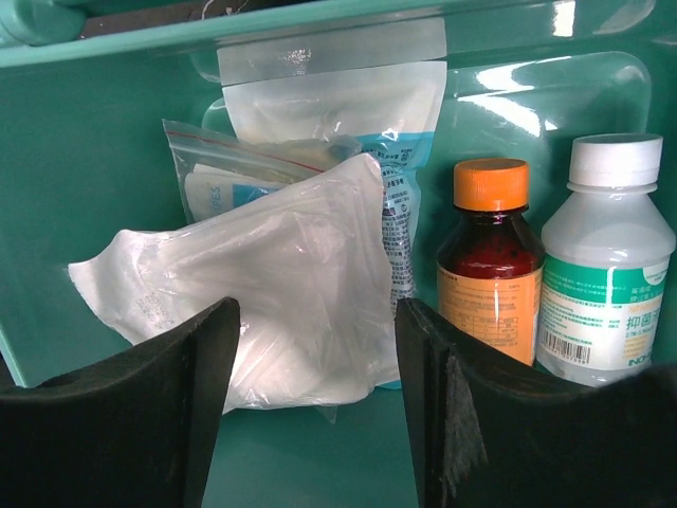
How far away from the viewer does the point at (280,250) sit? Roughly is fine. Answer in a sentence.

The camera sees the point at (280,250) at a depth of 0.14 metres.

Along the viewing direction, how far away is the point at (619,80)? Roughly is fine. Answer in a sentence.

The point at (619,80) appears at a camera distance of 0.16 metres.

What is the direct line distance between the point at (619,80) and the point at (389,224)? Roughly is fine. Answer in a sentence.

The direct distance between the point at (619,80) and the point at (389,224) works out to 0.11 metres.

Which has the lower depth value, the point at (88,277) or the point at (389,224)? Answer in a sentence.

Of the point at (88,277) and the point at (389,224), the lower depth value goes to the point at (88,277).

camera to the point at (399,145) distance pls
Roughly is fine. Answer in a sentence.

The distance from the camera to the point at (399,145) is 0.17 metres.

